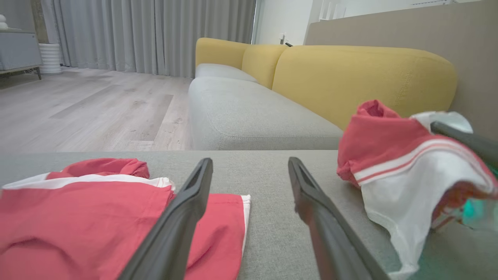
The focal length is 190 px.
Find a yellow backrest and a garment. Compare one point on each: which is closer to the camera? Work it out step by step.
Yellow backrest: pixel (331, 77), depth ≈ 91.4 cm
Garment: pixel (78, 220), depth ≈ 14.7 cm
Comparison: 14.7 < 91.4
Closer: garment
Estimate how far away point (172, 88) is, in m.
2.410
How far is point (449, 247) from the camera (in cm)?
22.8
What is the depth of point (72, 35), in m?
2.601
